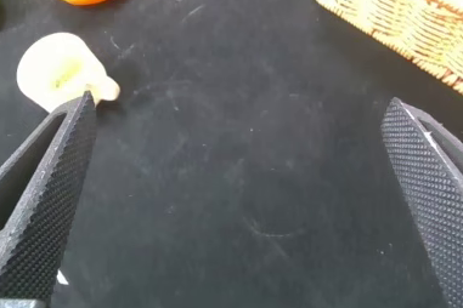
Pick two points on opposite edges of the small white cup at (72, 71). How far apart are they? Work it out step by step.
True size ~ 5.2 cm
Edge pixels: (36, 102), (93, 55)
Size in pixels = sqrt((93 - 36)**2 + (102 - 55)**2) = 74 px
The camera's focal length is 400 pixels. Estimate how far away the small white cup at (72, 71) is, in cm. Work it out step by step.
Depth = focal length * true size / size in pixels = 400 * 5.2 / 74 = 28.1 cm
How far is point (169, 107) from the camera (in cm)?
29.1
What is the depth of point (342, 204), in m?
0.24
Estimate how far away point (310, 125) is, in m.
0.26
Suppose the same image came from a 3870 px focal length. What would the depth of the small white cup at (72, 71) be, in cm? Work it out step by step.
Depth = focal length * true size / size in pixels = 3870 * 5.2 / 74 = 271.9 cm
